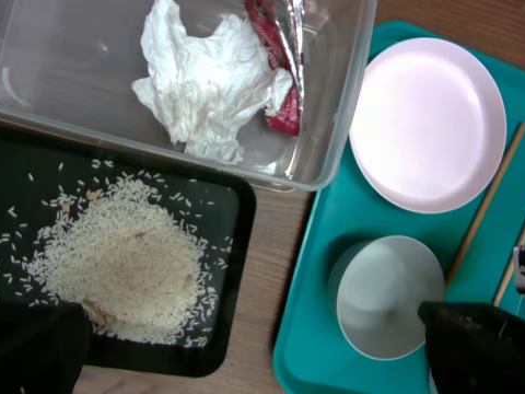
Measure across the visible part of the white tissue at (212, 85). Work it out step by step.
Real size ≈ 12.4 cm
Edge pixels: (149, 70), (282, 102)
Size in pixels = √((282 − 149)² + (102 − 70)²) = 137 px
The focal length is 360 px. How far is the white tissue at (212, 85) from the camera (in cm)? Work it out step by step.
Depth = focal length × real size ÷ size in pixels = 360 × 12.4 ÷ 137 = 32.6 cm
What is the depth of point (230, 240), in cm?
36.2
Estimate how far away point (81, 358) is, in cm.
9.3
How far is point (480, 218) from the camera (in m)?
0.41
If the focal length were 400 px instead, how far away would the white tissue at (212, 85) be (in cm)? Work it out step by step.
Depth = focal length × real size ÷ size in pixels = 400 × 12.4 ÷ 137 = 36.2 cm
